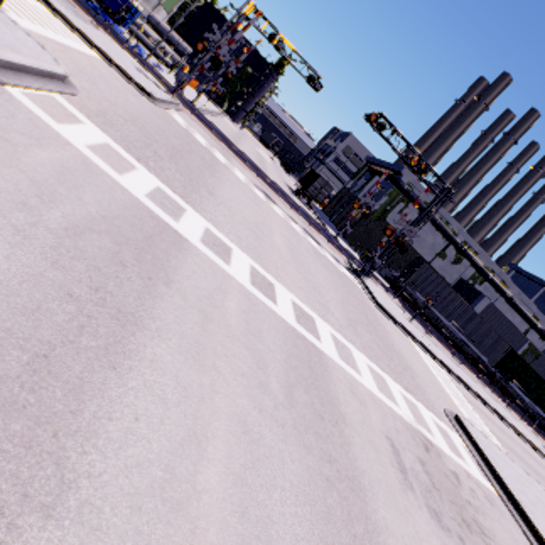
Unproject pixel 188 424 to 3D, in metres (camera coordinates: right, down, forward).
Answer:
(-0.81, 1.54, 5.58)

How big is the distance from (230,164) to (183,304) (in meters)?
24.6

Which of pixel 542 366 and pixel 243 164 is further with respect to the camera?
pixel 542 366

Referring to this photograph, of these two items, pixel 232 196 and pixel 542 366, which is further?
pixel 542 366

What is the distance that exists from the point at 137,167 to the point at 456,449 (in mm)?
11080

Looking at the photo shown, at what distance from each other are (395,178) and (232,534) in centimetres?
5852

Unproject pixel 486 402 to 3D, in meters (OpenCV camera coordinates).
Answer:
(13.41, 8.15, 31.62)

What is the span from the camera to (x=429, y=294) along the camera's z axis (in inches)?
1805

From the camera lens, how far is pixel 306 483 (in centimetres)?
630

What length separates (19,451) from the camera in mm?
3845

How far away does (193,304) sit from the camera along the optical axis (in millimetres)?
8549

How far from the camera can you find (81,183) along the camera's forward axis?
946cm

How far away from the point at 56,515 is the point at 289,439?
12.4 ft

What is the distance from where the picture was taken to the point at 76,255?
7.02 metres

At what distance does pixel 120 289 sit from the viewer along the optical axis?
23.3ft

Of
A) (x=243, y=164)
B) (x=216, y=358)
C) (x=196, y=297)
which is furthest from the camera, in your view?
(x=243, y=164)

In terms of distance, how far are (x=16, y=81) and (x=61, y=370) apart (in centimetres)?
831

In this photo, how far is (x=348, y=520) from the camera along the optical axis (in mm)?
6273

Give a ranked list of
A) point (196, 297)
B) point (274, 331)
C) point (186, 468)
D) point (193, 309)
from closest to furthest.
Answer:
point (186, 468), point (193, 309), point (196, 297), point (274, 331)

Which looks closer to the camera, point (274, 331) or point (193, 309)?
point (193, 309)

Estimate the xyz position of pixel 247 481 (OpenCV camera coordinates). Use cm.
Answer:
(-22, 211, 545)

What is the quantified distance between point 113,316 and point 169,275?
2493 mm

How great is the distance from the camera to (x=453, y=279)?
210 feet
